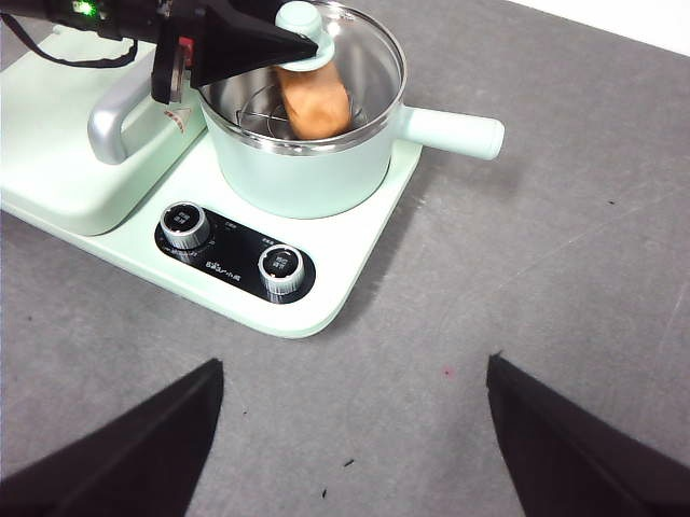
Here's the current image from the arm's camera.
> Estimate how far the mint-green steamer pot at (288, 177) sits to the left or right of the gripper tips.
4.8cm left
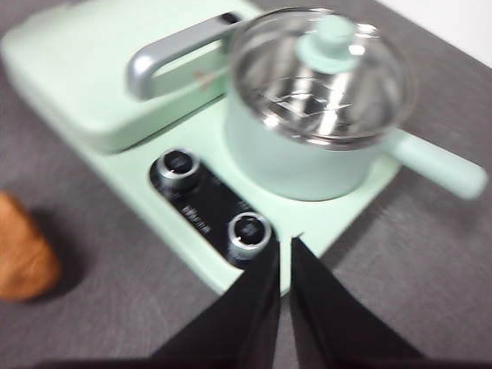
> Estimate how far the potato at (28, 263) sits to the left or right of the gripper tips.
19.1cm left
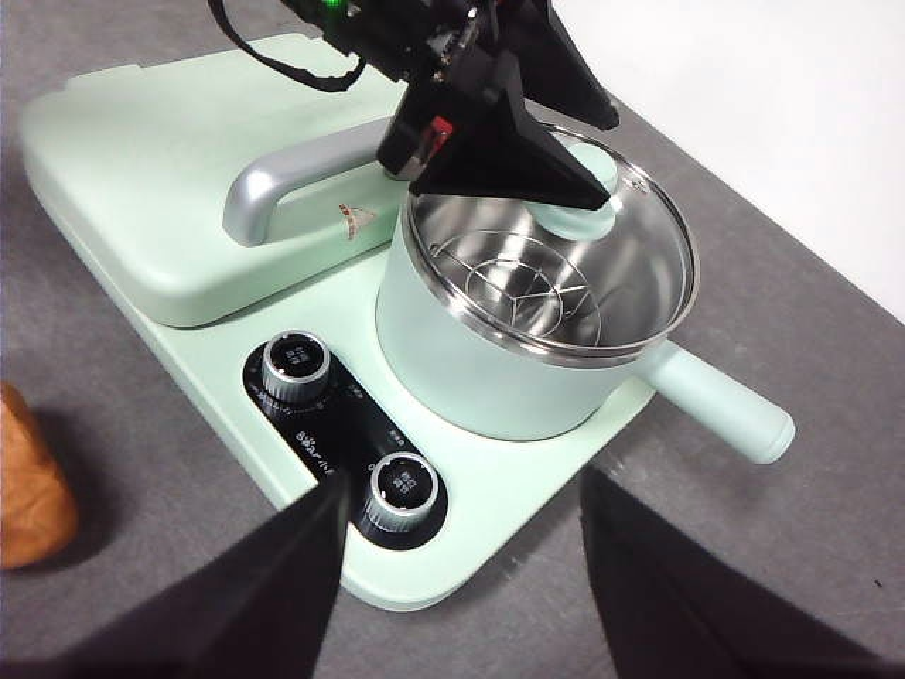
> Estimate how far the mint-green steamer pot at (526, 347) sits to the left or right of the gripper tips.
2.8cm right
